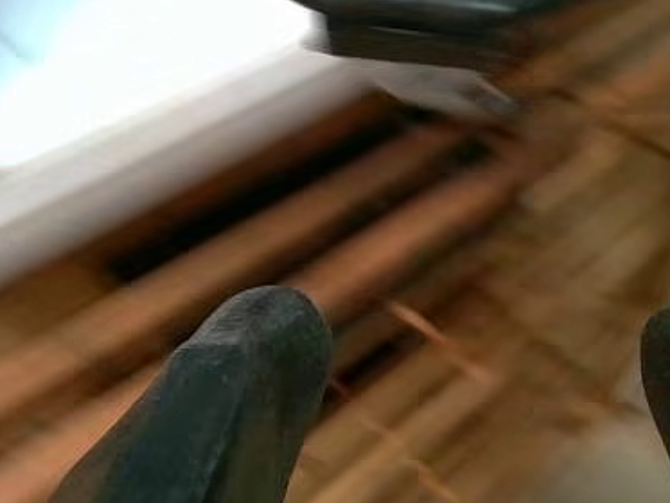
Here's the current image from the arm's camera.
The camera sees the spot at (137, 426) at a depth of 3 in.
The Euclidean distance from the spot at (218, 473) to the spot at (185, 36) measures 8 in.
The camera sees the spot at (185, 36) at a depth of 9 in.
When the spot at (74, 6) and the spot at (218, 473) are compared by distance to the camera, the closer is the spot at (218, 473).
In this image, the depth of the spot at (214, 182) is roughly 10 in.
